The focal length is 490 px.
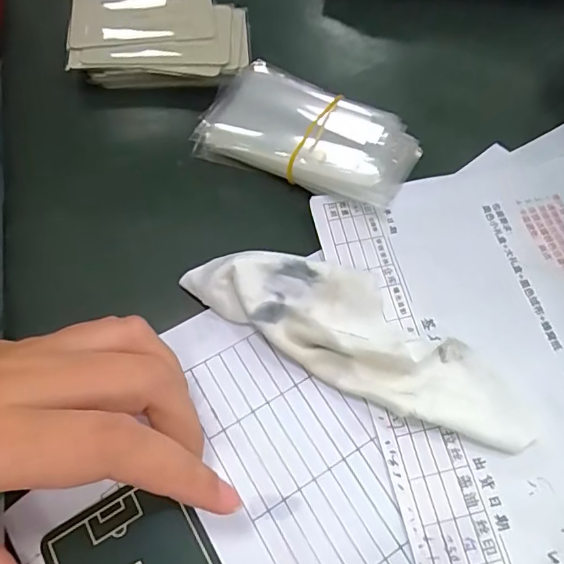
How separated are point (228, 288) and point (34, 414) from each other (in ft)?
0.313

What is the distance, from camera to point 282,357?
212mm

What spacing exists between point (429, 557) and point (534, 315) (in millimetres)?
115

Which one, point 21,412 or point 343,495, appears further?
point 343,495

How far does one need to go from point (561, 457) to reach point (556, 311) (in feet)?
0.216

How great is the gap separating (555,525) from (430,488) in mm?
48

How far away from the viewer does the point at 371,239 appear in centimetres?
24.0

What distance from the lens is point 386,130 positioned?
0.263 metres

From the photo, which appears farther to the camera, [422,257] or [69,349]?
[422,257]

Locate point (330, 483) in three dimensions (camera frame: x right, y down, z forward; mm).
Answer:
(19, 79, 191)

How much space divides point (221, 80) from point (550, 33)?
0.686 feet

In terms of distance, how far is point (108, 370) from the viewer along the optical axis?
16.4 centimetres

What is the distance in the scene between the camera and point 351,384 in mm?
203

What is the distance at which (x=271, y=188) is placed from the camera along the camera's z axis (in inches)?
10.02

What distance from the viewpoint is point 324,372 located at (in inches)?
8.11

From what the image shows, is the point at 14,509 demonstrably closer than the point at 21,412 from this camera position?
No

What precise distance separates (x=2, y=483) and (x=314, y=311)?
13.0cm

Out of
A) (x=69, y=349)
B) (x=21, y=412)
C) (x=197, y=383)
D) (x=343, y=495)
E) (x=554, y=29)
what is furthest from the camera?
(x=554, y=29)

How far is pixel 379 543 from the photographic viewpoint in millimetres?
183

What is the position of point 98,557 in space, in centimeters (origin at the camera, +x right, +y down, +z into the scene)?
(-6.7, 10.1, 17.9)

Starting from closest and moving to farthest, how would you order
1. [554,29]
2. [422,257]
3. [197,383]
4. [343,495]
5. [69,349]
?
[69,349], [343,495], [197,383], [422,257], [554,29]

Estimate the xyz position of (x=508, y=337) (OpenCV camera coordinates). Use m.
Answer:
(0.101, 0.025, 0.216)

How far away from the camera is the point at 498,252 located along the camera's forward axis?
0.786 feet
